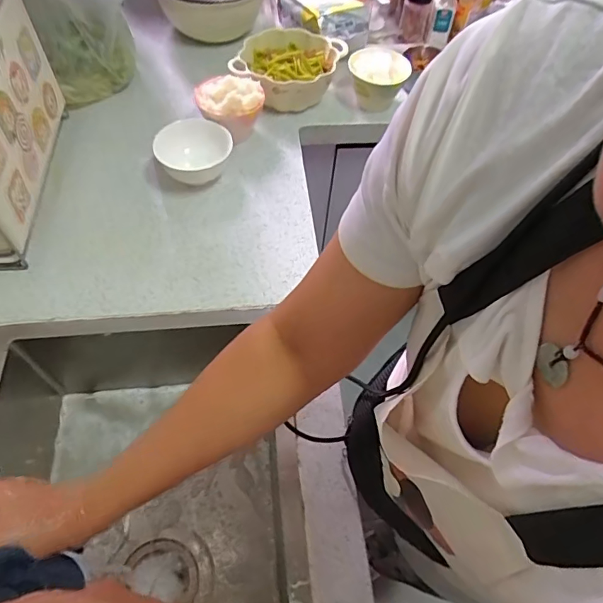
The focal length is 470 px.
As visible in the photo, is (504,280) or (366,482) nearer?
(504,280)

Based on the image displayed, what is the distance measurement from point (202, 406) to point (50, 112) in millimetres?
654

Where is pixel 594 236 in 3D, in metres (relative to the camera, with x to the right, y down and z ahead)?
(0.121, -0.027, 0.194)

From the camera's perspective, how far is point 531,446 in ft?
0.726

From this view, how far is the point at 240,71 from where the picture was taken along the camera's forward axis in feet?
2.790

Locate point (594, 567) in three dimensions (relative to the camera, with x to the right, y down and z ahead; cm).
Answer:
(12.1, 11.0, 19.3)

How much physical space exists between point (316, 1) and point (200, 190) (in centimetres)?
57.6

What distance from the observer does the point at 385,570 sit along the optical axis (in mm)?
951

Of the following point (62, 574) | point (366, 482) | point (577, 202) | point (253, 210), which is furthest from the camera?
point (253, 210)

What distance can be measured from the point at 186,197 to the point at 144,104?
0.865 ft

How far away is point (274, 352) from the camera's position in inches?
14.78

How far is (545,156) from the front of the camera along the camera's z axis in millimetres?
208

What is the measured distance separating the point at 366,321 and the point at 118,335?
0.432 meters

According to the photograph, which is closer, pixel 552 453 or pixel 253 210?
pixel 552 453

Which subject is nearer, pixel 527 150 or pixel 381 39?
pixel 527 150

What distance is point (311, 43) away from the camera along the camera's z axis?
932mm

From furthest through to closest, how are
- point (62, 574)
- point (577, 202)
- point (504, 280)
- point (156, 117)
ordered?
point (156, 117), point (62, 574), point (504, 280), point (577, 202)

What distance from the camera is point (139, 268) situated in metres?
0.715

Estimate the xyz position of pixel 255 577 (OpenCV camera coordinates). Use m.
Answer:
(-0.066, 0.398, 0.678)

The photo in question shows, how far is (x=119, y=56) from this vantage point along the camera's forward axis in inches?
35.53

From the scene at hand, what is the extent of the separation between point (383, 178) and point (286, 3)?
3.243ft

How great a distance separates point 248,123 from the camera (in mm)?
852

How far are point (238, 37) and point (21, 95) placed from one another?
0.549 m
